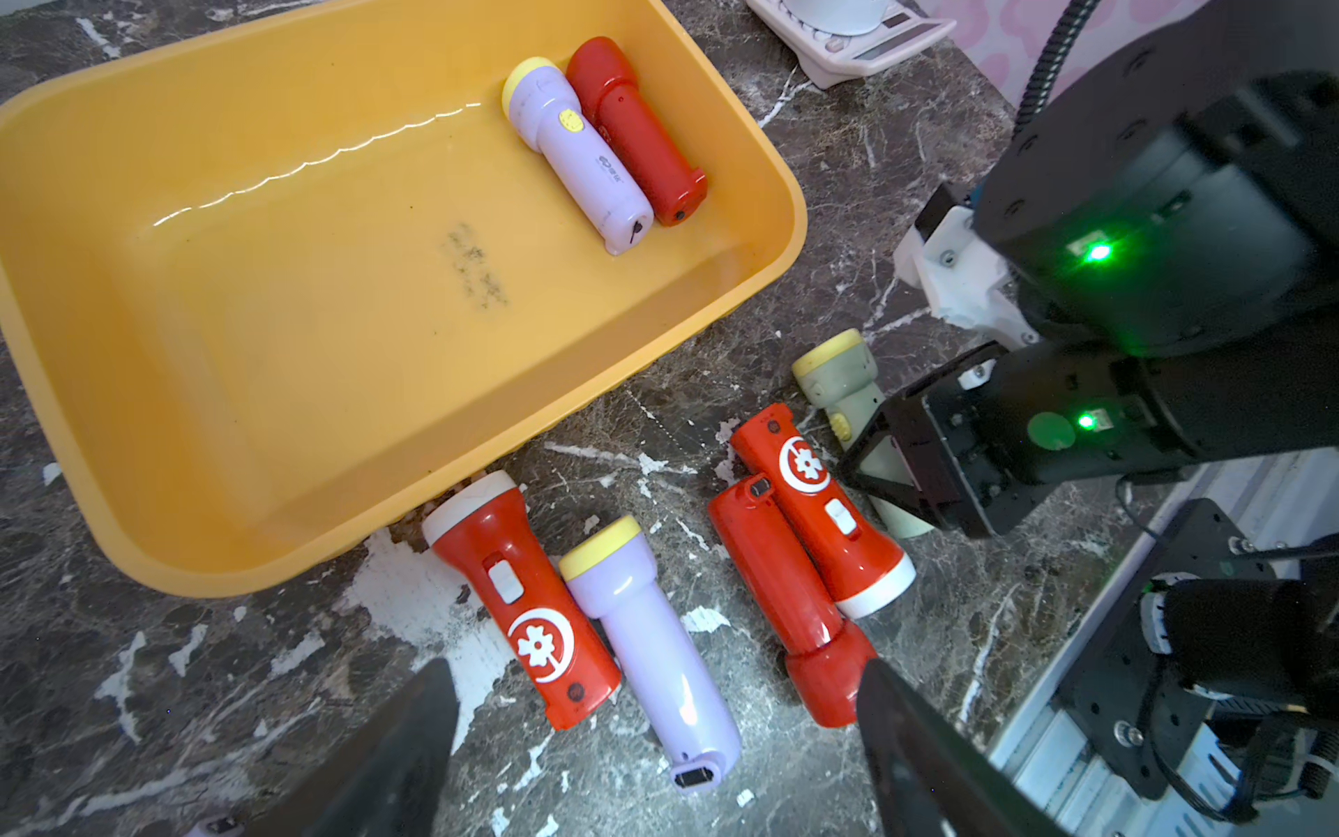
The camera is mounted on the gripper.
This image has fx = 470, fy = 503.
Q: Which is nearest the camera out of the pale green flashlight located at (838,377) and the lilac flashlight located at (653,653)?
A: The lilac flashlight
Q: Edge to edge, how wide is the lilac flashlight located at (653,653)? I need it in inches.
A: 1.4in
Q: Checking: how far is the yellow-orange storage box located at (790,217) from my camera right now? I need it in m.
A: 0.269m
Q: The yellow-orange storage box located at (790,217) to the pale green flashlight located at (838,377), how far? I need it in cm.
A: 9.4cm
